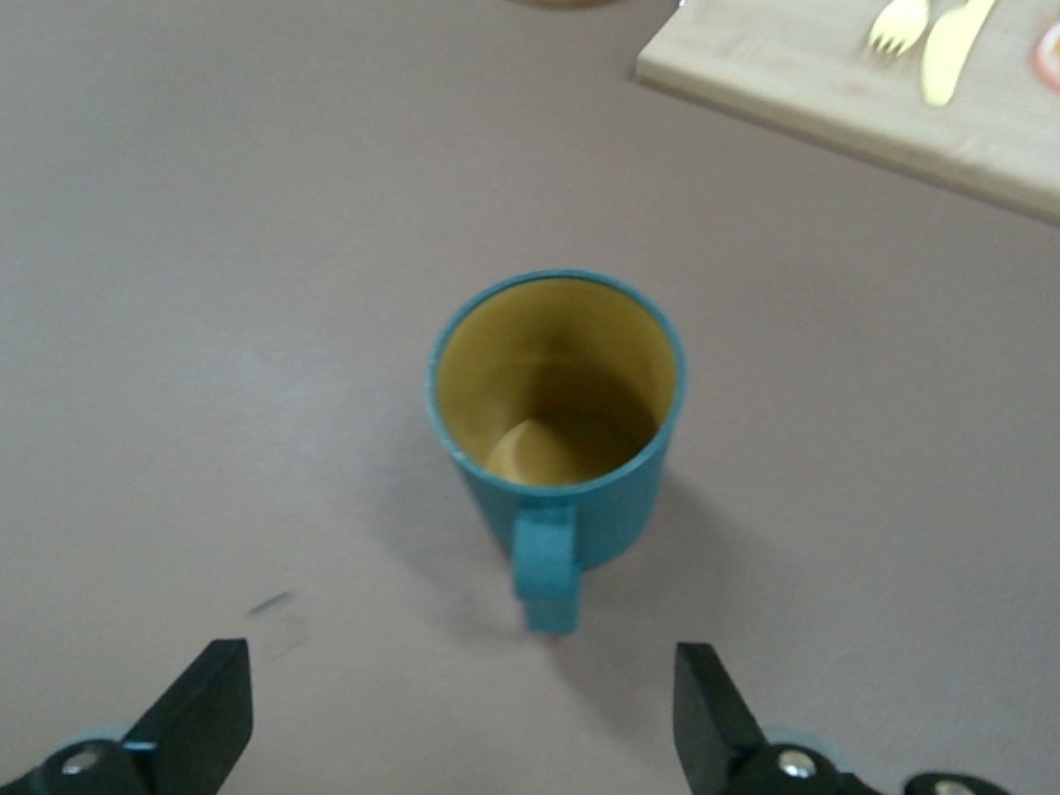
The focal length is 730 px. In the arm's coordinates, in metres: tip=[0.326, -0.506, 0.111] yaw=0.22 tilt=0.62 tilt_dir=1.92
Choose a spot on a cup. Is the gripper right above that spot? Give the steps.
Cup: pixel (553, 422)
Spot straight below the gripper: (514, 741)
Offset right in the picture ≈ 0.021 m
Offset up in the picture ≈ 0.132 m
Picture right, in the arm's axes = (cos(yaw), sin(yaw)) = (cos(0.22), sin(0.22)) = (0.976, 0.218)
Picture up, in the arm's axes = (-sin(yaw), cos(yaw)) = (-0.218, 0.976)
Move = offset right * picture right + offset up * picture up = 0.021 * (0.976, 0.218) + 0.132 * (-0.218, 0.976) = (-0.008, 0.133) m
New position = tip + move = (0.326, -0.506) + (-0.008, 0.133) = (0.318, -0.373) m
Length of the move = sqrt((-0.008)^2 + 0.133^2) = 0.133 m
Lined up (within 0.02 m)? 0.133 >= 0.02, so no
